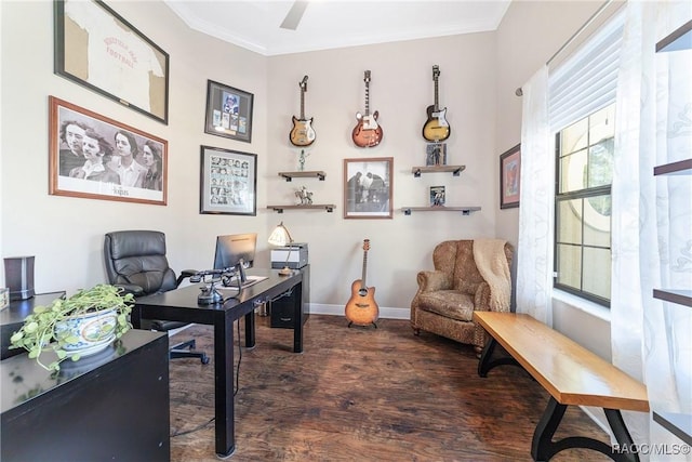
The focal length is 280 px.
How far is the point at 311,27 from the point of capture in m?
3.15

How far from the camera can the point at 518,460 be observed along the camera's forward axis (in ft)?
4.34

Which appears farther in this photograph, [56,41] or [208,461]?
[56,41]

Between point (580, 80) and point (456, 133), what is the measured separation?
1458 millimetres

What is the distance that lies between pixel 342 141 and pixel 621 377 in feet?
10.1

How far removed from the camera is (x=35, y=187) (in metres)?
1.74

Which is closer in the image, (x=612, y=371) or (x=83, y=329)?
(x=83, y=329)

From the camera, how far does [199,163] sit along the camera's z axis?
3068 millimetres

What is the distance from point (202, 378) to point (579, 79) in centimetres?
321

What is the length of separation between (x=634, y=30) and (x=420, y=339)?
2.49 m

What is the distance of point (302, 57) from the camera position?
350 cm

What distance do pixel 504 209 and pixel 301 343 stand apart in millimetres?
2368

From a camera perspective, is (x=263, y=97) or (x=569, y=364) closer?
(x=569, y=364)

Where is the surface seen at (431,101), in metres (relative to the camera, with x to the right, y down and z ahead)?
(0.99, -1.50, 3.25)

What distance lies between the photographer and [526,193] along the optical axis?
7.15 feet

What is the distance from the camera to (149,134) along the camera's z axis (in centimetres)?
254

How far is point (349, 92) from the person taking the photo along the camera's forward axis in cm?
342

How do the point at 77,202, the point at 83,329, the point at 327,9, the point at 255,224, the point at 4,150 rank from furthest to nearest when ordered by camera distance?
the point at 255,224 → the point at 327,9 → the point at 77,202 → the point at 4,150 → the point at 83,329

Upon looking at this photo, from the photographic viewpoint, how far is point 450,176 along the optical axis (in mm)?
3240

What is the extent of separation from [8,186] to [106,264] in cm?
67

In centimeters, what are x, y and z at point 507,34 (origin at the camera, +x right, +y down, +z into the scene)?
(160, -195, 279)

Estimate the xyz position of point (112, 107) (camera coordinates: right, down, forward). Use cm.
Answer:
(-184, -97, 222)

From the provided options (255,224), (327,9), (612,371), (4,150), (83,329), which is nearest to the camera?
(83,329)
